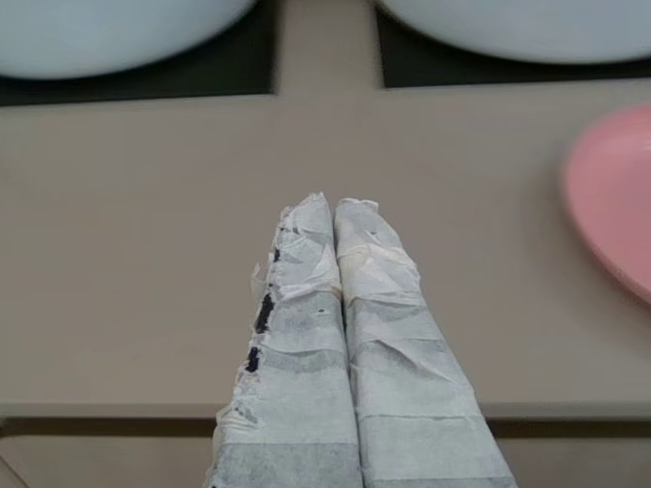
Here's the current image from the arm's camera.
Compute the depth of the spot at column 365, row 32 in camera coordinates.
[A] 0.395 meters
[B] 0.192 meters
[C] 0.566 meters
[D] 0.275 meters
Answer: C
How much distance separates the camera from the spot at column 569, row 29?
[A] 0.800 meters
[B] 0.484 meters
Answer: B
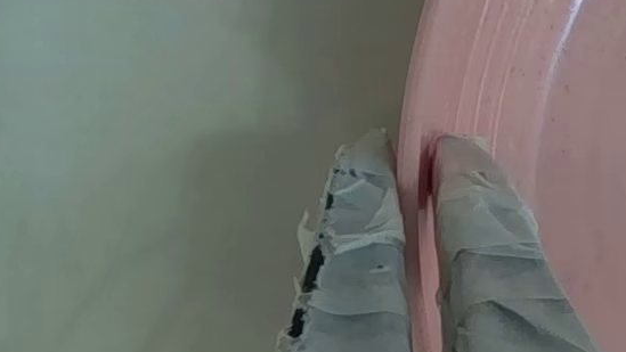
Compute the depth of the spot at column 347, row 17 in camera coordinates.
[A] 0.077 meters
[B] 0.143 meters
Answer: B
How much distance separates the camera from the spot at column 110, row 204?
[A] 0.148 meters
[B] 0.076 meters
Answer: A
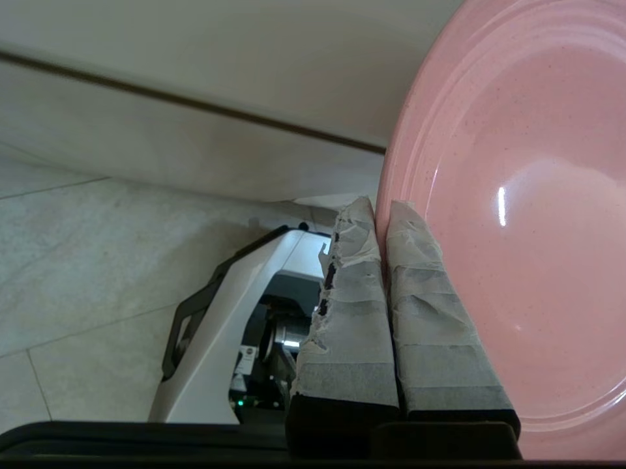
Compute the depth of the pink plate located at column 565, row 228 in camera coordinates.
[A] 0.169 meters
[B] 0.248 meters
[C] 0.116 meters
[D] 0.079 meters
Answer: A
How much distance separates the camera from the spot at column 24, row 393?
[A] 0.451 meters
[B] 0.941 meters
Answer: B
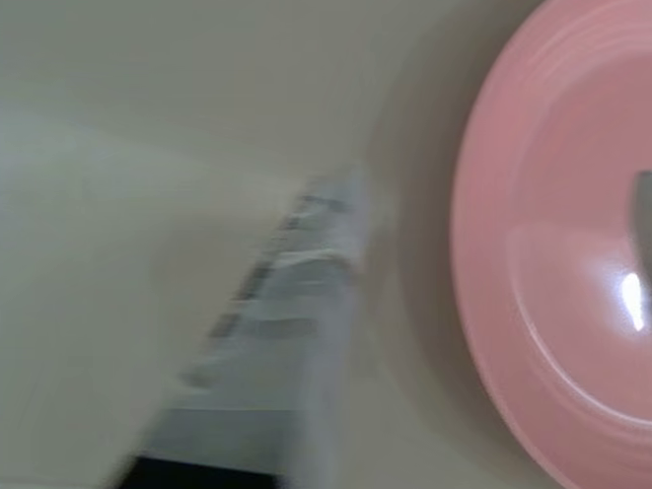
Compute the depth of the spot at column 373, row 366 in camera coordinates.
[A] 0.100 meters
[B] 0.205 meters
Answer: B
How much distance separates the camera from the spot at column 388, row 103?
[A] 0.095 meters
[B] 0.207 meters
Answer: B
